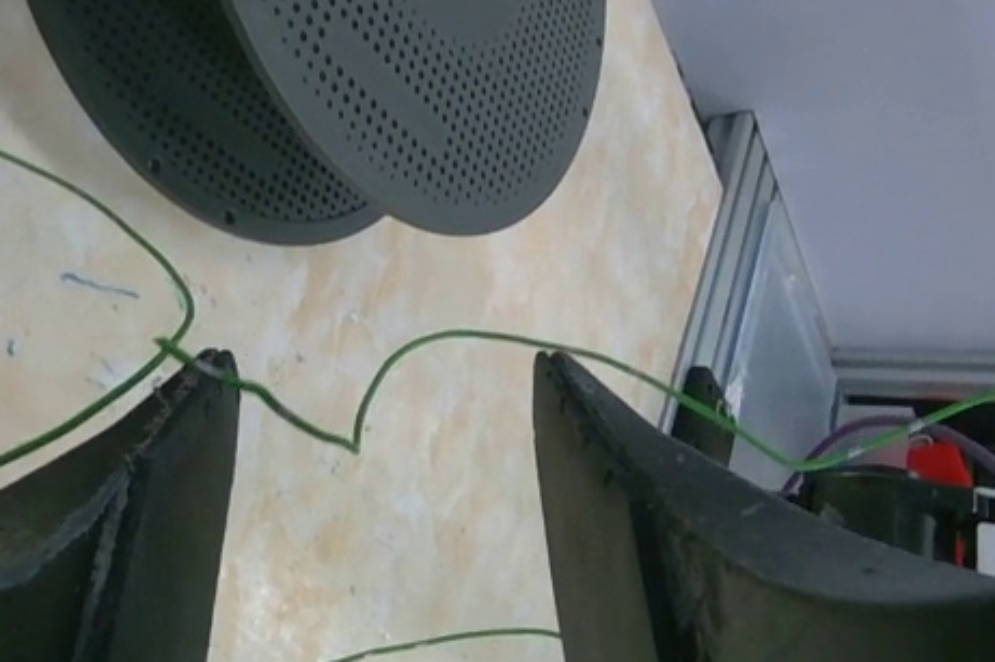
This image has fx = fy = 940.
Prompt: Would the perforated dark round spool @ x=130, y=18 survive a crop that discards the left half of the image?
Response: no

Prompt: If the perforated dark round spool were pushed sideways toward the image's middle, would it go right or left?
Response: right

